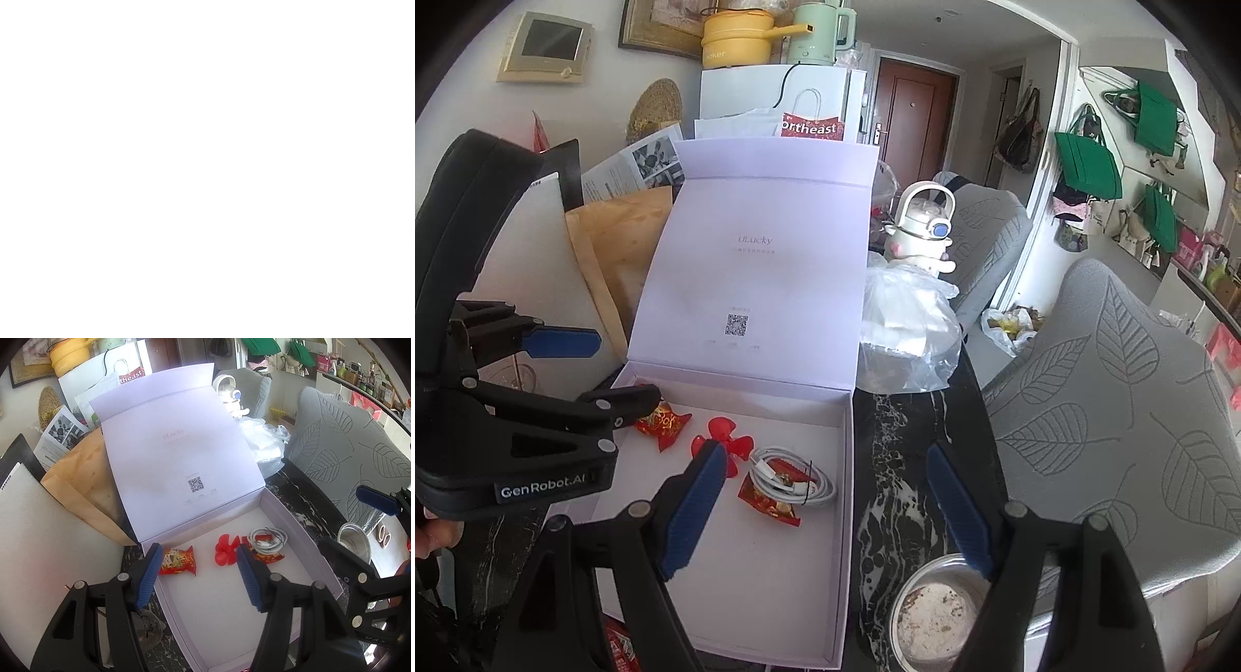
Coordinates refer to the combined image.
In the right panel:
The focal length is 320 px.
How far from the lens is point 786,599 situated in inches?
7.29

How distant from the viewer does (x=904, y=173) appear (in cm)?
337.8

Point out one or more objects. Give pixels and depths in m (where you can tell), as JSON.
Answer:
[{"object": "red plastic flower", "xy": [722, 440]}, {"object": "red snack packet", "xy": [663, 422], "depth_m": 0.259}, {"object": "grey leaf-patterned chair", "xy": [1111, 413]}, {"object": "open white box", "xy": [766, 569], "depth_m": 0.202}, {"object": "plastic bag", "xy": [905, 331], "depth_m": 0.286}, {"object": "metal bowl", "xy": [937, 615], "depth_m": 0.175}]

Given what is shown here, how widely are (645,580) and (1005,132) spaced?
8.149 ft

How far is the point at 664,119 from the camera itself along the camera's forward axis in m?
0.489

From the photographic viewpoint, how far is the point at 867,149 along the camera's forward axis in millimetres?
271

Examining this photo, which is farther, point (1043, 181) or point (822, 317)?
point (1043, 181)

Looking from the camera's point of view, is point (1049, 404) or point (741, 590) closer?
point (741, 590)

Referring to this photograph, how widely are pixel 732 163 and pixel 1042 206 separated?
1.816 meters

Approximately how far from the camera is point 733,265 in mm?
291

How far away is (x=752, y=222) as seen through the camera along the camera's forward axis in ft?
0.988

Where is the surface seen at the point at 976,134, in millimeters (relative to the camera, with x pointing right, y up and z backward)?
(1522, 2259, -2366)

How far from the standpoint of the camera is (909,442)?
31.1 cm

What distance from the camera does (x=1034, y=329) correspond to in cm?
172.2

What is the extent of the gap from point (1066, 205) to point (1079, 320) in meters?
1.503

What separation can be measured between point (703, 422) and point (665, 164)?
21.07 inches

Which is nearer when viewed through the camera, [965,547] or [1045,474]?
[965,547]

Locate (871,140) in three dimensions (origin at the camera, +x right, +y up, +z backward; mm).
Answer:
(525, 2542, -3076)
